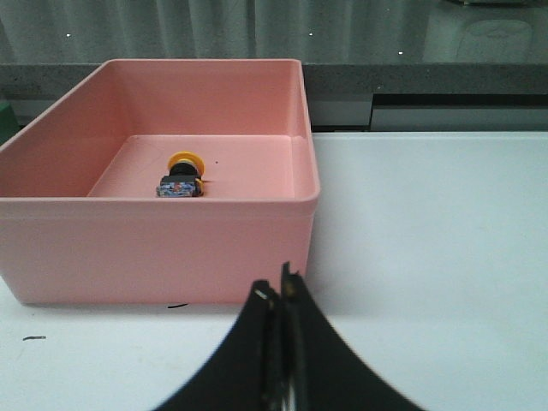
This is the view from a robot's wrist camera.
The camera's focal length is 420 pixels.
So is the pink plastic bin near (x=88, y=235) left of the fingers, or right of them?
Left.
What's the approach-axis offset to the pink plastic bin from the fingertips? (Unit: cm)
15.3cm.
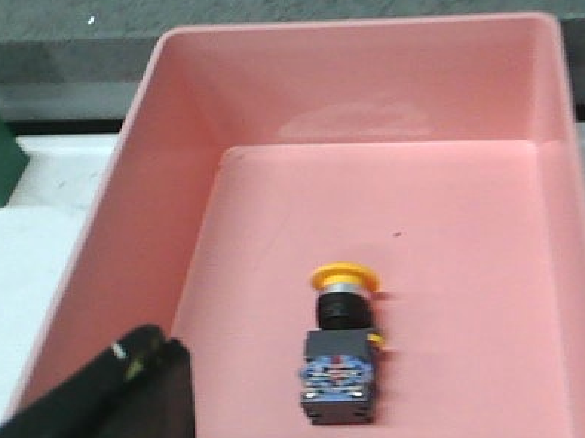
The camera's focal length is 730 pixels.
What's the approach-axis offset to the pink plastic bin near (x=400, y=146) from the fingertips? (Unit: cm)
37.8cm.
